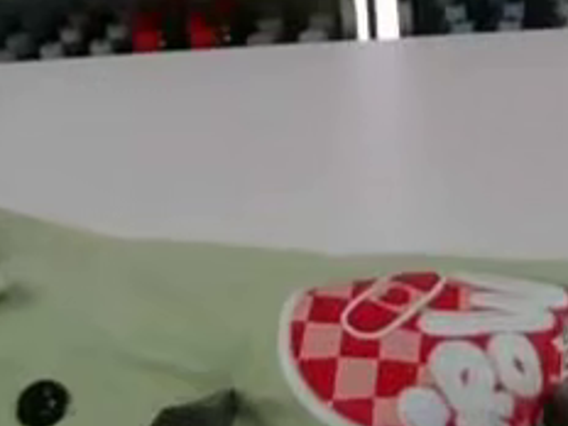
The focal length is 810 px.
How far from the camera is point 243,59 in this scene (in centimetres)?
47.3

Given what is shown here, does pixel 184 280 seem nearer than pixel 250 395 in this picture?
No

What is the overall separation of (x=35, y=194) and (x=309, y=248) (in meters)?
0.137

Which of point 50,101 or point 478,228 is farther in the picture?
point 50,101

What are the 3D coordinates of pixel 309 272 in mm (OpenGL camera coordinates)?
(10, -21, -282)

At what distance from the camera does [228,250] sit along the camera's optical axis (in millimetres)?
300

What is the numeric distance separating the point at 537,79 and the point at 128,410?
284mm

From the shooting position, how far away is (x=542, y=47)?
440 mm

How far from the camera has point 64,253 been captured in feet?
0.997

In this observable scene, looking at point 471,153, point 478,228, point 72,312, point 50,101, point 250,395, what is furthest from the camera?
point 50,101

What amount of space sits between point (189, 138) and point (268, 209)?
0.267 feet

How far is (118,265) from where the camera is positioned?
0.959 ft

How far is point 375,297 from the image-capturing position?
0.771 feet

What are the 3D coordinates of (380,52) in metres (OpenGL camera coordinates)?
(0.056, 0.090, -0.460)

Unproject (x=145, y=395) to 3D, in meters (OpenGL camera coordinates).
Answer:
(-0.036, -0.049, -0.222)

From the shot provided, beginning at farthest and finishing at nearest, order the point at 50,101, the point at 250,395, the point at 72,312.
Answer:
the point at 50,101 > the point at 72,312 > the point at 250,395

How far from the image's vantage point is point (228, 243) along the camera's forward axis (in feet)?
1.054

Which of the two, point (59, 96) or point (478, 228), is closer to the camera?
point (478, 228)

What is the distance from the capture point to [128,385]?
0.737 feet

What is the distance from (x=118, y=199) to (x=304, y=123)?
98 mm

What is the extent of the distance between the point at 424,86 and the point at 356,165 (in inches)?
3.27

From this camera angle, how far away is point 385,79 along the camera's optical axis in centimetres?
42.8

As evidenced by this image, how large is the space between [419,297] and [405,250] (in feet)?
0.219
